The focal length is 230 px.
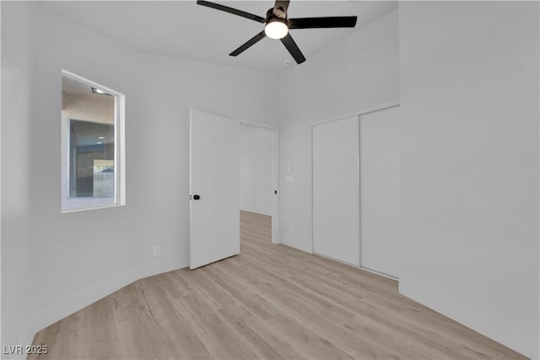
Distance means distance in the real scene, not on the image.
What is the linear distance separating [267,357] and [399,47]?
306cm

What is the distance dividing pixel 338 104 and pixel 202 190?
2263mm

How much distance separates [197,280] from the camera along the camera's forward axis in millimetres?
2754

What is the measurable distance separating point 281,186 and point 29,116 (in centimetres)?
325

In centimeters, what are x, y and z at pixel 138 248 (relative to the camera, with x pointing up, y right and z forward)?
(-83, -160, 282)

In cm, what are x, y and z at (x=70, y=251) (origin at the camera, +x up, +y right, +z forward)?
(-67, -188, 217)

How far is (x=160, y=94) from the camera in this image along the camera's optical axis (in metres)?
2.98

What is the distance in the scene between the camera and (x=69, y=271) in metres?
2.16

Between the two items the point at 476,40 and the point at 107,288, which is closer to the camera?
the point at 476,40

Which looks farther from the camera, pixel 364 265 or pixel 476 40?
pixel 364 265

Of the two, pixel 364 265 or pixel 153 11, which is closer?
pixel 153 11

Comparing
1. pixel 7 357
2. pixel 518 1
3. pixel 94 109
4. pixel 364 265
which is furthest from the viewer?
pixel 364 265

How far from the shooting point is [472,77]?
183 cm

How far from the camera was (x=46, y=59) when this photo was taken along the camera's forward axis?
2025mm

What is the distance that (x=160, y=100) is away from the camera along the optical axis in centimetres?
298

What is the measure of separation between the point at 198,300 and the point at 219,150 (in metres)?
1.94

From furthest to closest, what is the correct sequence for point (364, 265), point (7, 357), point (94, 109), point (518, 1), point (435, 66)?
point (364, 265) → point (94, 109) → point (435, 66) → point (518, 1) → point (7, 357)

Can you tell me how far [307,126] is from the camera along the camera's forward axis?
377 cm

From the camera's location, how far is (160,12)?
2322 millimetres

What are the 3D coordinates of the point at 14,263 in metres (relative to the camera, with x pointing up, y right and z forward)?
(-0.54, -1.66, 1.50)

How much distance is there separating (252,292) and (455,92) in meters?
2.65

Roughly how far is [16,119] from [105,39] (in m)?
1.47

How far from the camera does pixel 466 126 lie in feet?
6.12
